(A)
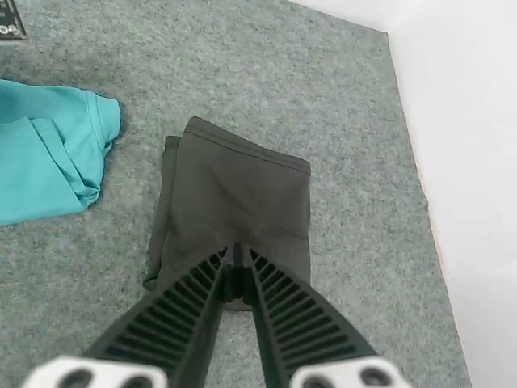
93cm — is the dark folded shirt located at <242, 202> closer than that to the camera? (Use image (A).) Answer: Yes.
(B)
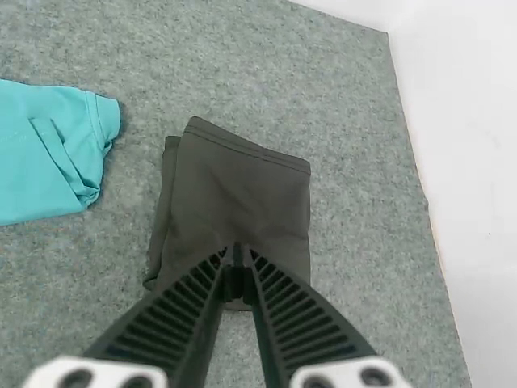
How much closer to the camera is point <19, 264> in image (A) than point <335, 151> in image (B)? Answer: 19.3cm.
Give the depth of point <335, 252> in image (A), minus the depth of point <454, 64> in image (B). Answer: -7.2cm.
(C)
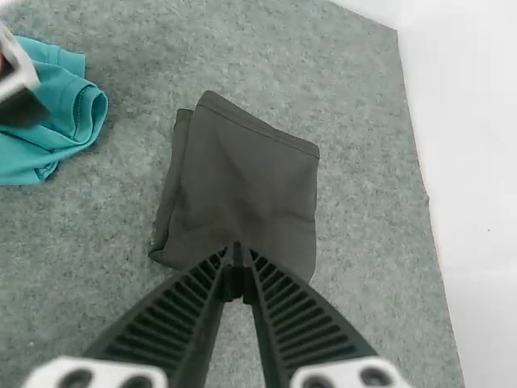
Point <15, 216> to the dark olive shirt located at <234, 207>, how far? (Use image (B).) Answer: Around 18.5cm.
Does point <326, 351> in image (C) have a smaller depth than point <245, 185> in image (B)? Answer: Yes.
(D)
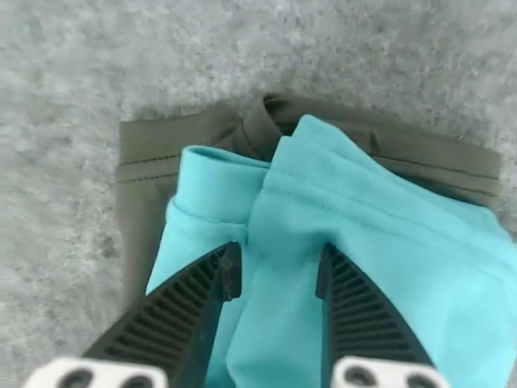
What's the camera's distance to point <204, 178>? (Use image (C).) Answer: Around 34.0cm.
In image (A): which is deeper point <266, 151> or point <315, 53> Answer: Point <315, 53>.
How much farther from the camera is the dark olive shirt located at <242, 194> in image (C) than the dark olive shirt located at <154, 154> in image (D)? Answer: 21.1cm.
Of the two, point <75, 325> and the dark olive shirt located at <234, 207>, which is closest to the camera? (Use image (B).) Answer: Point <75, 325>.
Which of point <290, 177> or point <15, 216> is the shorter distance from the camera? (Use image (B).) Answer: Point <15, 216>.
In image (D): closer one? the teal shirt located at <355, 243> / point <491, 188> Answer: The teal shirt located at <355, 243>.
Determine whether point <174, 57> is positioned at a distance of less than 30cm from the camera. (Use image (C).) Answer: No.
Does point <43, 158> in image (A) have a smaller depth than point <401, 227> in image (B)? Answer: Yes.
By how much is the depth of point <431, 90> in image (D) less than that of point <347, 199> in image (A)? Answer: 29.3cm.
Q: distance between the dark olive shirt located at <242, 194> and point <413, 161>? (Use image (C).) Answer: Around 30.9cm.
